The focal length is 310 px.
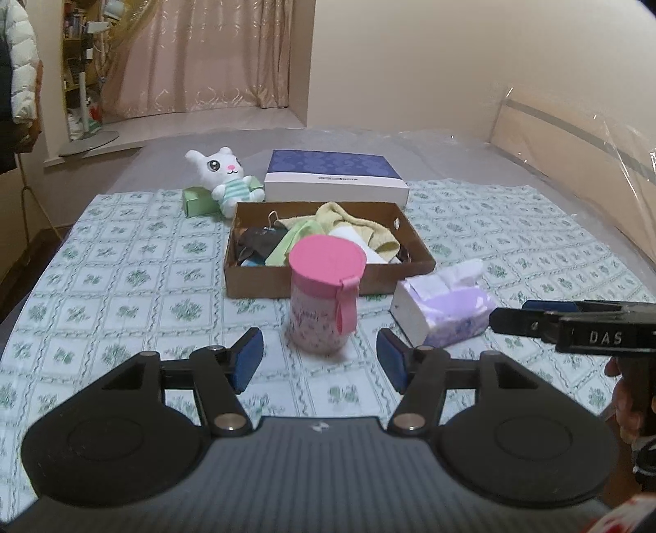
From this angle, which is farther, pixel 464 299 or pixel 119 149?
pixel 119 149

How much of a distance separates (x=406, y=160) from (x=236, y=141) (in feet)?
2.215

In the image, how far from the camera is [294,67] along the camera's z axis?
5.298 feet

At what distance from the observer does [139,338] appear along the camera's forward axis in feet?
1.232

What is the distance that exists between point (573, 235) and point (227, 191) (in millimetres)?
1068

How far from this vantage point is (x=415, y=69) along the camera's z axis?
1.350 m

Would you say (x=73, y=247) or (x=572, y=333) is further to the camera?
(x=73, y=247)

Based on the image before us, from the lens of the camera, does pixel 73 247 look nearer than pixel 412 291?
No

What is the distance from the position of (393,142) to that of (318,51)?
573 millimetres

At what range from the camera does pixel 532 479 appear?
33 mm

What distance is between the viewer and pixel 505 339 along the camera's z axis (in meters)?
0.423

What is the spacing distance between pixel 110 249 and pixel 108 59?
192.2 cm

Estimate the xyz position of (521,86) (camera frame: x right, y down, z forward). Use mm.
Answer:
(1264, -1088, 1379)

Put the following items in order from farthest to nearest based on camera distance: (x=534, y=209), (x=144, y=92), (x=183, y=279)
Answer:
(x=144, y=92)
(x=534, y=209)
(x=183, y=279)

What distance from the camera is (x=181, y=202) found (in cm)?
70.6

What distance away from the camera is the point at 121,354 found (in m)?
0.346

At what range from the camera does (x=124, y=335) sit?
1.221ft

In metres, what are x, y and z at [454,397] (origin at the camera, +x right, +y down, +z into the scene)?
(0.172, 0.176, 0.337)

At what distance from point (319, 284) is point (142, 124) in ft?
6.262

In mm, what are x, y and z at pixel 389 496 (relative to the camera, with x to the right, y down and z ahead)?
(11, 39, 38)

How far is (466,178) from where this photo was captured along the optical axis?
3.291 feet

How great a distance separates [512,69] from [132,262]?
7.281 ft

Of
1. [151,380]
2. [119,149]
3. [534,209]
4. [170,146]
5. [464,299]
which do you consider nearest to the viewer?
[151,380]
